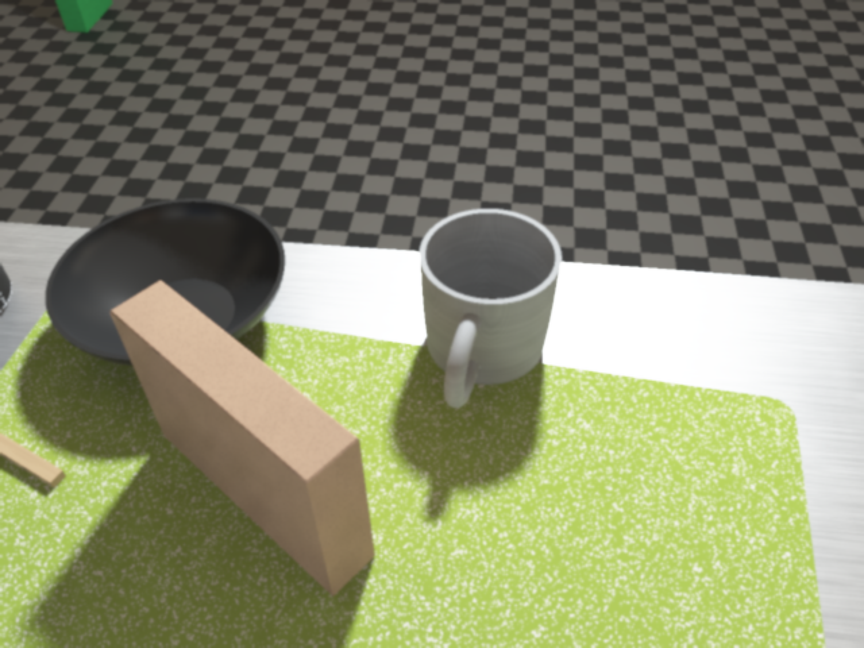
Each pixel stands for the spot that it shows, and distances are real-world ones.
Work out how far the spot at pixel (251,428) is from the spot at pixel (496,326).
roughly 146 mm
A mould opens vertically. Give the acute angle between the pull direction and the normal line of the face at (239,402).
roughly 0°
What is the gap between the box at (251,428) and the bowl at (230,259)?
roughly 6 mm
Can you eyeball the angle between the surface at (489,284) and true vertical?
roughly 4°
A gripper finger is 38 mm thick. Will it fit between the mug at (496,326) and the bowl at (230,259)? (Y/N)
Y
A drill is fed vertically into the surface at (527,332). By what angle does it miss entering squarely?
roughly 88°
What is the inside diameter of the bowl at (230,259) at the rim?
roughly 127 mm
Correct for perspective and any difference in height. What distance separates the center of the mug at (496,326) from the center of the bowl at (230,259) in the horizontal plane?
roughly 182 mm
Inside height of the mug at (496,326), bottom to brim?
roughly 64 mm
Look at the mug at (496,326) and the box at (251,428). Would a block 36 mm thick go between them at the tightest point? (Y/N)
Y
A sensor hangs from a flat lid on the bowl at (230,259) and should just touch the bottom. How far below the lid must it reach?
roughly 35 mm
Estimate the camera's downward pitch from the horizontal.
roughly 47°
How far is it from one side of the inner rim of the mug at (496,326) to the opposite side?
roughly 68 mm
